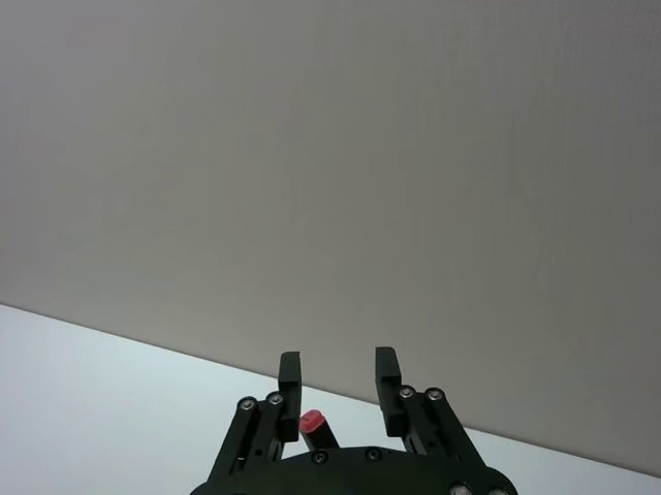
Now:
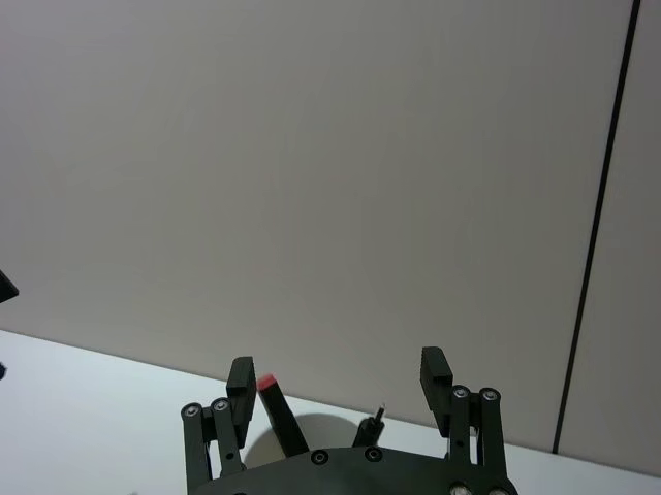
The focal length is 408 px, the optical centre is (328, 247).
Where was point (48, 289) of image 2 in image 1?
[74, 274]
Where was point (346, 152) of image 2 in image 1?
[400, 104]
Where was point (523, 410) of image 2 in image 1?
[635, 428]
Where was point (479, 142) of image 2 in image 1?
[601, 78]
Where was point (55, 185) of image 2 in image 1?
[62, 163]
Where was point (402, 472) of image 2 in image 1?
on the gripper
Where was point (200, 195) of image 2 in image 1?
[220, 169]
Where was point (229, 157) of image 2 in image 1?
[250, 120]
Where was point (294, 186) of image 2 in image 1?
[333, 153]
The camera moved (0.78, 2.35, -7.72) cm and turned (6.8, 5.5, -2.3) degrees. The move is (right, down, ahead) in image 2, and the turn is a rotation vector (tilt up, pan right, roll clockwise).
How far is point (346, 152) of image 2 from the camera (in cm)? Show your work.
In image 1: (400, 104)
Lens distortion: small
Corrected for the turn = (400, 104) rotated by (-6.8, -5.5, 2.3) degrees = (363, 160)
Shift in x = 363 − 346 = 17 px
Pixels from centre = 363 − 328 = 35 px
Depth = (focal length × move right − pixels from centre × move ahead) / shift = (408 × 0.78 − 35 × (-7.72)) / 17 = (318.24 − (-270.2)) / 17 = 588.44 / 17 = 34.6 cm
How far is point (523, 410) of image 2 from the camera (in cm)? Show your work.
In image 1: (635, 428)
Lens distortion: small
Corrected for the turn = (635, 428) rotated by (-6.8, -5.5, 2.3) degrees = (586, 487)
Shift in y = 487 − 410 = 77 px
Pixels from centre = 487 − 247 = 240 px
Depth = (focal length × move down − pixels from centre × move ahead) / shift = (408 × 2.35 − 240 × (-7.72)) / 77 = (958.8 − (-1852.8)) / 77 = 2811.6 / 77 = 36.5 cm
